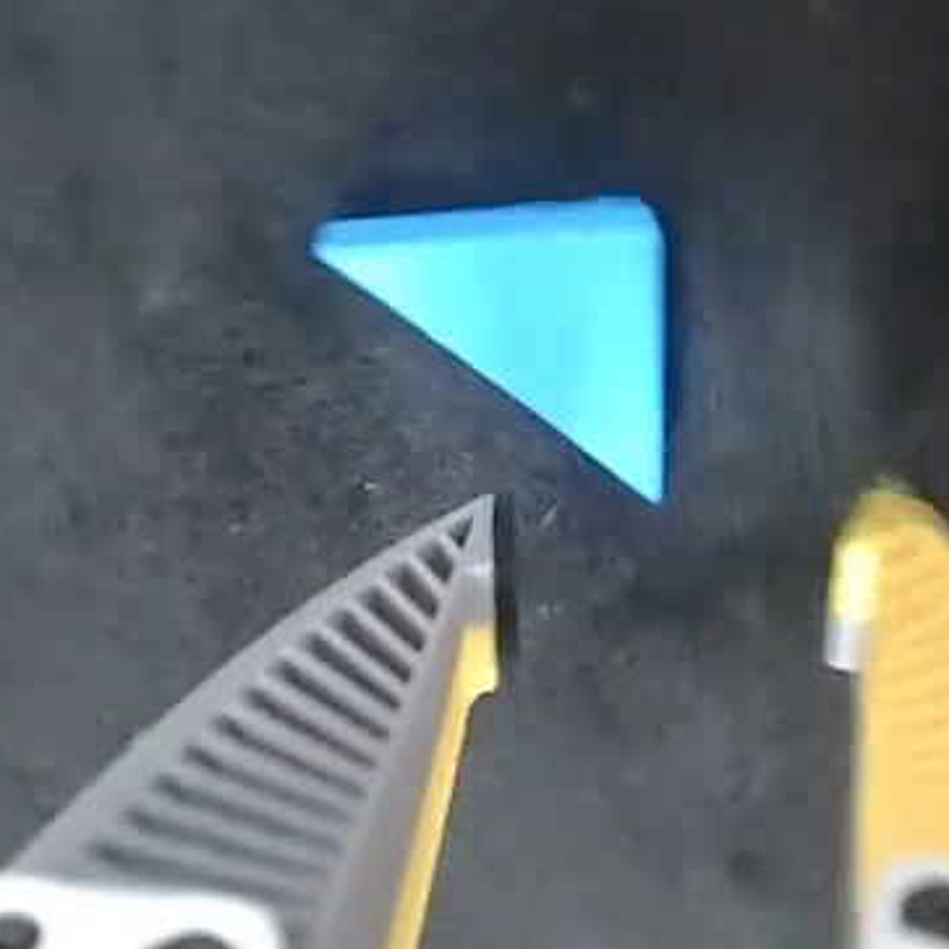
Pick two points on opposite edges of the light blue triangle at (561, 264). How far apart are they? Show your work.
Actual size ≈ 2.3 cm
Edge pixels: (481, 375), (612, 196)
Size in pixels = √((612 − 481)² + (375 − 196)²) = 222 px
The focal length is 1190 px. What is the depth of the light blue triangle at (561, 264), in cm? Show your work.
Depth = focal length × actual size ÷ size in pixels = 1190 × 2.3 ÷ 222 = 12.3 cm
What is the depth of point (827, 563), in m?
0.153
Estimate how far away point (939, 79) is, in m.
0.121
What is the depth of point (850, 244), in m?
0.130
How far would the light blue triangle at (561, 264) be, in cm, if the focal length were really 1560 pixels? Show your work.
Depth = focal length × actual size ÷ size in pixels = 1560 × 2.3 ÷ 222 = 16.2 cm
